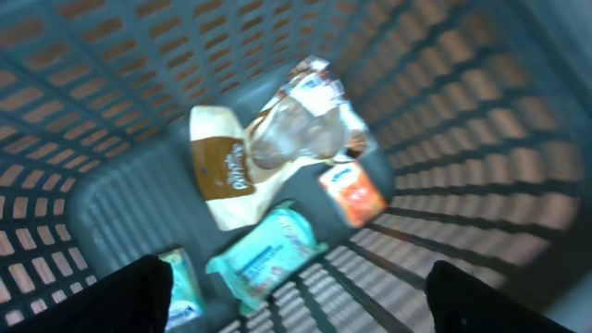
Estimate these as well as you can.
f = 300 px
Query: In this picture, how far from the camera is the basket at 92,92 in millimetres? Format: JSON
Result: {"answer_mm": 234}
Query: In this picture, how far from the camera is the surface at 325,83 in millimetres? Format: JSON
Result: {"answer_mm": 366}
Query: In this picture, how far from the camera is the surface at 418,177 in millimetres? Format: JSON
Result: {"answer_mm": 340}
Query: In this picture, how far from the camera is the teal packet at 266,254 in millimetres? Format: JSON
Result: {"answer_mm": 338}
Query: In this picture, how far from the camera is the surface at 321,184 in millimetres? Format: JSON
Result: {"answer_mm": 372}
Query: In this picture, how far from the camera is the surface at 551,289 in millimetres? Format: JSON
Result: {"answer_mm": 154}
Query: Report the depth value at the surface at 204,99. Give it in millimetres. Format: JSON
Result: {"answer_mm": 346}
